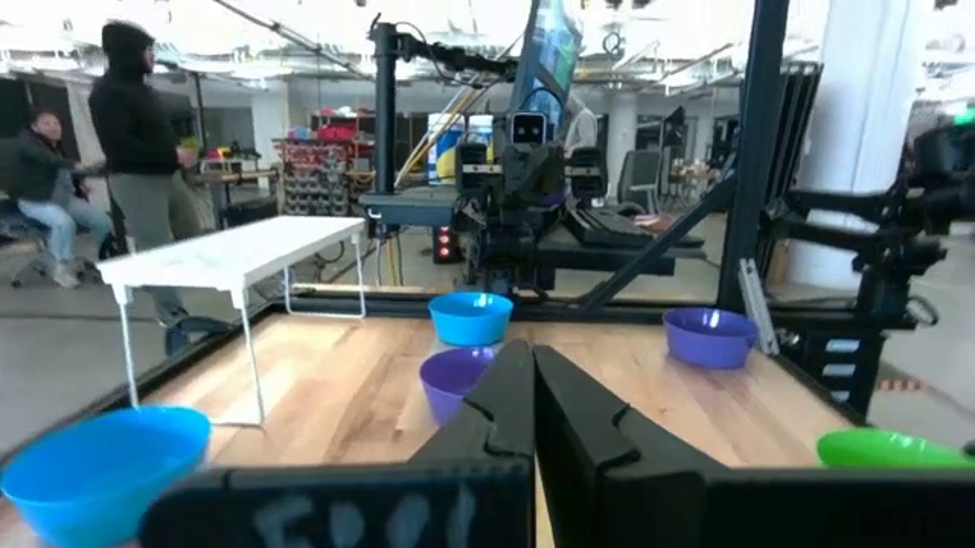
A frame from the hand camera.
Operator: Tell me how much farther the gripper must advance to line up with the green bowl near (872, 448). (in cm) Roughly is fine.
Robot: 20 cm
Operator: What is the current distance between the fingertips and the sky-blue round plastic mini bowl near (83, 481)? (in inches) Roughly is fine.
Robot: 16 in
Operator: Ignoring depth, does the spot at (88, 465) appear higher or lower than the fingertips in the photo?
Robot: Lower
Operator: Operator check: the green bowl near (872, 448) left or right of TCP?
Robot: Right
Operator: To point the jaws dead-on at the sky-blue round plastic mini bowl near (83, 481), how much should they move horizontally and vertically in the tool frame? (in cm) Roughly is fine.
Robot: Left 30 cm and down 19 cm
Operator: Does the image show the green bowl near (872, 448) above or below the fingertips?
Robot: Below
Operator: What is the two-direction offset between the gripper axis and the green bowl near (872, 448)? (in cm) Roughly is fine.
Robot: Right 27 cm and down 19 cm
